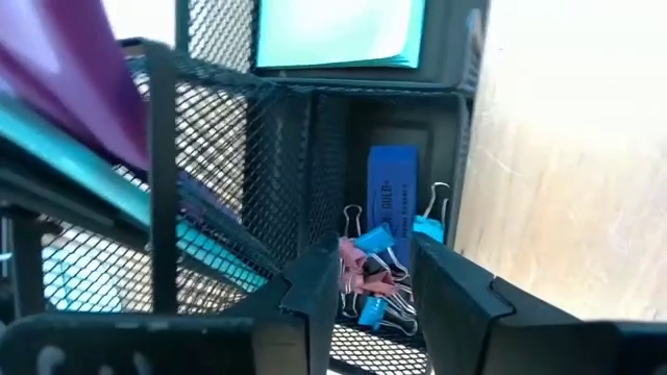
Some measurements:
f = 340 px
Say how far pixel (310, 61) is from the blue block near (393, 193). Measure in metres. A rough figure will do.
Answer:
0.07 metres
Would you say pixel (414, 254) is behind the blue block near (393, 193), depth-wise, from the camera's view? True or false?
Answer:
False
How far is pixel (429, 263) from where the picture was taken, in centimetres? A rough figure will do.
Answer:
8 centimetres
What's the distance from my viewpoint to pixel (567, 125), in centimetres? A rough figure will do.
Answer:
13 centimetres
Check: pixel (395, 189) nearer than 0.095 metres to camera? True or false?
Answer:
False
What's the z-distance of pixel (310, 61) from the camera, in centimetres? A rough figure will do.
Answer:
15 centimetres
